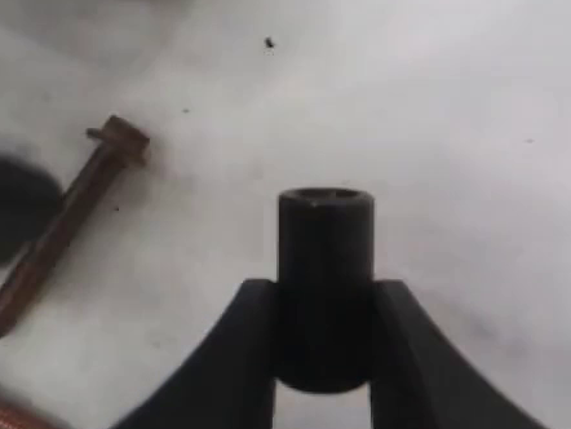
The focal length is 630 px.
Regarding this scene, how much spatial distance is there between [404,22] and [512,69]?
0.142 feet

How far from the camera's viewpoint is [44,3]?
0.689ft

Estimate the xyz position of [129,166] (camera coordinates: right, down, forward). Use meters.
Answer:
(-0.051, -0.016, 0.211)

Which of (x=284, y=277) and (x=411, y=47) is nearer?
(x=284, y=277)

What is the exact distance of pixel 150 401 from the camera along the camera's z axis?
81 millimetres

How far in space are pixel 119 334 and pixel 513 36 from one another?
0.172m

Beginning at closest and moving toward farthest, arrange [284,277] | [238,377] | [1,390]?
[238,377] < [284,277] < [1,390]

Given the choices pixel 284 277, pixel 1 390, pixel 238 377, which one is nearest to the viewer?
pixel 238 377

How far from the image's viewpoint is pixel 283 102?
217 millimetres

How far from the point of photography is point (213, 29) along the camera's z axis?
215 millimetres

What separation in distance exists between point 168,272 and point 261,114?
61mm

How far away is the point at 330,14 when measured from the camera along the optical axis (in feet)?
0.716

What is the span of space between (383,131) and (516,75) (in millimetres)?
55

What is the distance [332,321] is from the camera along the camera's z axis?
0.349 feet

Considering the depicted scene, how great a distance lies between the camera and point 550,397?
0.226m

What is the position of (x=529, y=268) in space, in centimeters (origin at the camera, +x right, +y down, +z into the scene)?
(8.7, 1.9, 22.6)

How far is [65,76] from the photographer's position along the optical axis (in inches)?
8.31

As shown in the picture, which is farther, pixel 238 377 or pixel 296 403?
pixel 296 403

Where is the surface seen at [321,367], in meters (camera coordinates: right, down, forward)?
(0.006, 0.025, 0.109)

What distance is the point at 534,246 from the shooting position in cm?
22.6

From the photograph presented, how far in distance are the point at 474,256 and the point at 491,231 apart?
1.1 centimetres

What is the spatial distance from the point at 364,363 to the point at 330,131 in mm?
120
